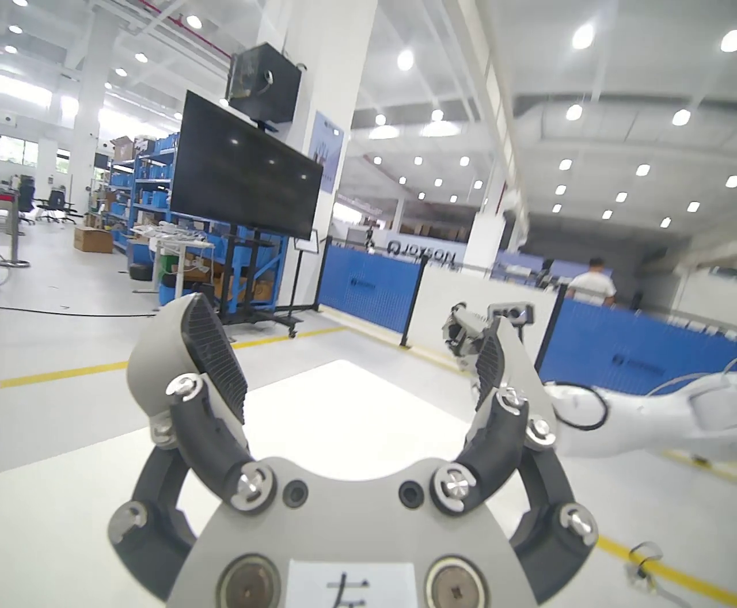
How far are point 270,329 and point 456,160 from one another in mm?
6966

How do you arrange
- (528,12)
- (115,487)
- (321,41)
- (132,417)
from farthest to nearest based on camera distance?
(528,12) → (321,41) → (132,417) → (115,487)

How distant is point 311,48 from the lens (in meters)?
3.078

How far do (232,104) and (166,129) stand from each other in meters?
5.868

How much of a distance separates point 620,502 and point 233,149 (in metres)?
3.535

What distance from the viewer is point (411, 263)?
3.384 m

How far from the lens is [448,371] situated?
121.95 inches

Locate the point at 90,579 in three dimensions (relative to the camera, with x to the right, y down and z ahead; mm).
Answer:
(-264, 272, 229)

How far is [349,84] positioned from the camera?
355.2 cm

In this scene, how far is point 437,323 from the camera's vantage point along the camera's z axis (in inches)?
130.79

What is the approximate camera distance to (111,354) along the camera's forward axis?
1.858m

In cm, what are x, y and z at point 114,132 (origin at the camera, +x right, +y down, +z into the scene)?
(-614.3, -433.3, 643.7)

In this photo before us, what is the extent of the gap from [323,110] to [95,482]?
399.6cm

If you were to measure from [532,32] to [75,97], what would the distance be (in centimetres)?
926.2

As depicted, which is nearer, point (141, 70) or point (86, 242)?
point (86, 242)

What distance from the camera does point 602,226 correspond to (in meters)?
7.329

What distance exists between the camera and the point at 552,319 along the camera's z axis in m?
2.704

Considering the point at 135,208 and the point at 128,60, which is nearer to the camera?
the point at 135,208

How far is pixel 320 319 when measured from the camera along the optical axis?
383.8 centimetres

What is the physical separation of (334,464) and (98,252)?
6429mm

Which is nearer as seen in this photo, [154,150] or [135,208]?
[154,150]

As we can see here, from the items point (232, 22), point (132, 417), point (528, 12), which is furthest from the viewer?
point (232, 22)

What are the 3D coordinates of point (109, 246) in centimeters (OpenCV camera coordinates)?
(-472.3, -108.8, 498.3)
